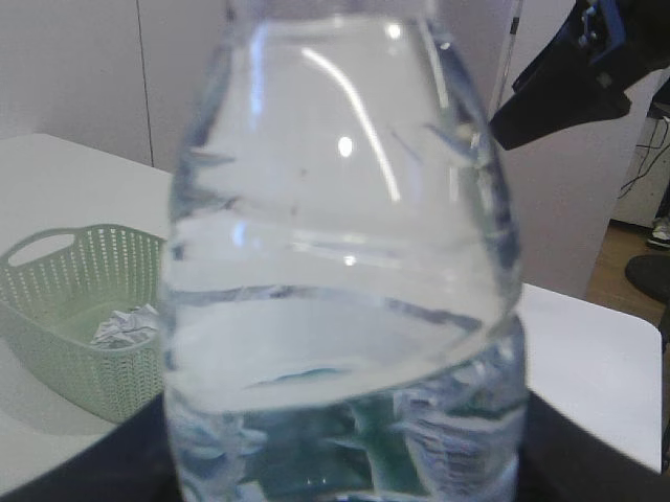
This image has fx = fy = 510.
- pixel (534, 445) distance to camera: 7.4 centimeters
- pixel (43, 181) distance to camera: 86.7 centimeters
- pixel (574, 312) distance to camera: 64.4 centimeters
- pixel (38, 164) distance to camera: 93.1 centimeters
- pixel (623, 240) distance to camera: 280.8 centimeters
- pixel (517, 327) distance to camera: 59.4 centimeters
